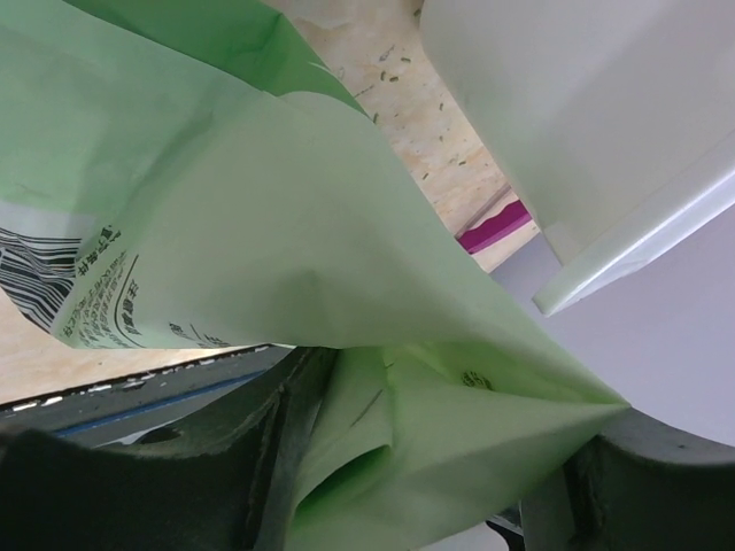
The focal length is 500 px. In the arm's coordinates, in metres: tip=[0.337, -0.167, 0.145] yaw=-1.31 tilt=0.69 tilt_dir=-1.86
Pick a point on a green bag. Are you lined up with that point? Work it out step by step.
Green bag: at (162, 163)
Where the gripper would land if lowered vertically: (217, 54)
Error right in the image ≈ -0.033 m
Error up in the image ≈ 0.030 m (measured in the arm's xy plane; from this camera angle, the point appears below the landing spot)
Image right, in the arm's axes = (cos(yaw), sin(yaw)) = (cos(-1.31), sin(-1.31)) = (0.258, -0.966)
Image up, in the arm's axes = (-sin(yaw), cos(yaw)) = (0.966, 0.258)
Move = error right * image right + error up * image up = -0.033 * (0.258, -0.966) + 0.030 * (0.966, 0.258) = (0.020, 0.040) m
Goal = tip + move = (0.337, -0.167) + (0.020, 0.040) = (0.357, -0.127) m
Distance to move = sqrt(0.020^2 + 0.040^2) = 0.045 m
Lined up (within 0.02 m)? 0.045 >= 0.02, so no
